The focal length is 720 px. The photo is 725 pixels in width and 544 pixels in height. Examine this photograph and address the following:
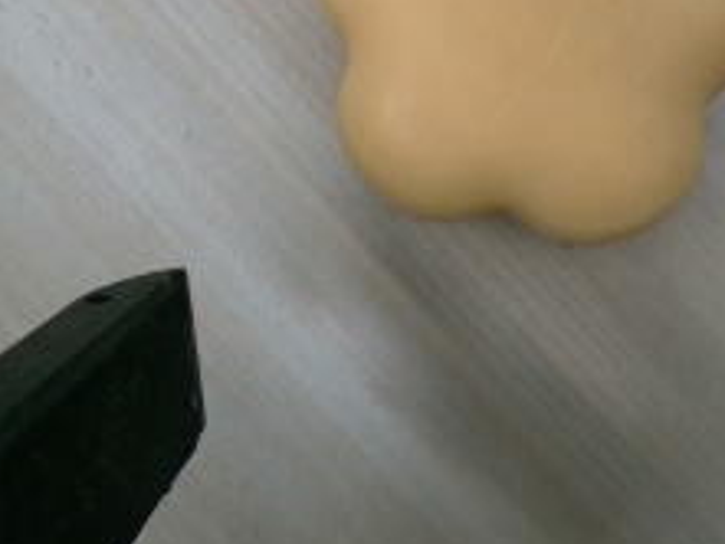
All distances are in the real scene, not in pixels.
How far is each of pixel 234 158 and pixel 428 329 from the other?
0.154 ft

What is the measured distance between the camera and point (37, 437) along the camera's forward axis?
0.067 meters

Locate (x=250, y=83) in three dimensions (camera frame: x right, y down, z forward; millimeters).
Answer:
(-19, -34, 131)

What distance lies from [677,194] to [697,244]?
36 millimetres

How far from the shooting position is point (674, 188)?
0.090 meters

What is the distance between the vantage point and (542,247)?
0.126 metres

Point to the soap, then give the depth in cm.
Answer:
[549,37], 8.8 cm

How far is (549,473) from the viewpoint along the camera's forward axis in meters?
0.132

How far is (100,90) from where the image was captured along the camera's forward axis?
0.447 ft

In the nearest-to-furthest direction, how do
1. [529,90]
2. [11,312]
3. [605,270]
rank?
[529,90] < [605,270] < [11,312]

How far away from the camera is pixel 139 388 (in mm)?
81

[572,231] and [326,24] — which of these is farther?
[326,24]

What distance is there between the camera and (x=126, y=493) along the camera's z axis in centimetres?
8.0

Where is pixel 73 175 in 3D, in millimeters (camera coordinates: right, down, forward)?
(-52, -18, 140)

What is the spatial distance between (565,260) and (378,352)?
0.038m

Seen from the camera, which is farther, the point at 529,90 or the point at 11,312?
the point at 11,312

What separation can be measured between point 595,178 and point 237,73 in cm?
7.0

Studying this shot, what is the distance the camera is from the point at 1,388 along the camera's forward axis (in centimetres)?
6.9
